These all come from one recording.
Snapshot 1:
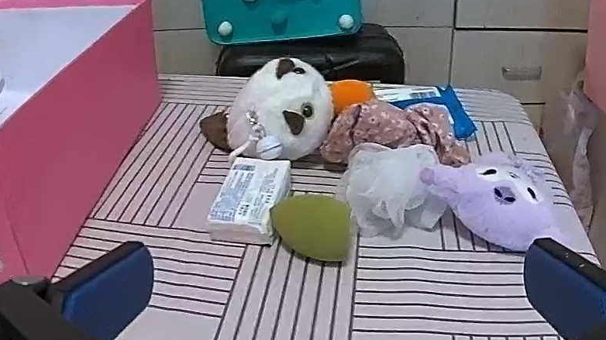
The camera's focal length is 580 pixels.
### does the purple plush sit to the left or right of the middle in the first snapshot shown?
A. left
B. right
B

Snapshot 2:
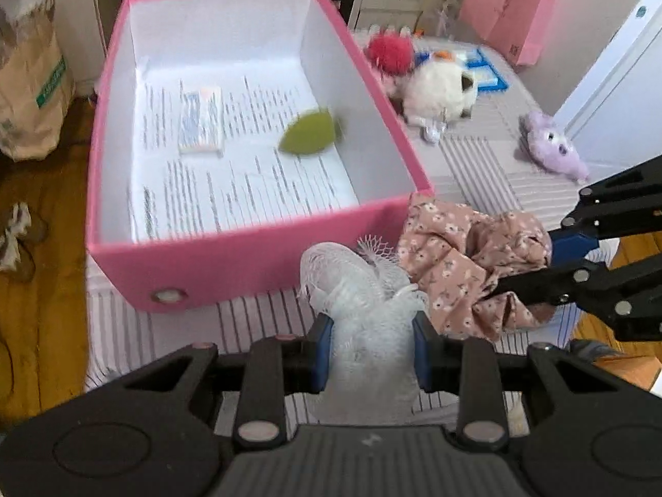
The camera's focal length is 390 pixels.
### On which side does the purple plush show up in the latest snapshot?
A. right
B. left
A

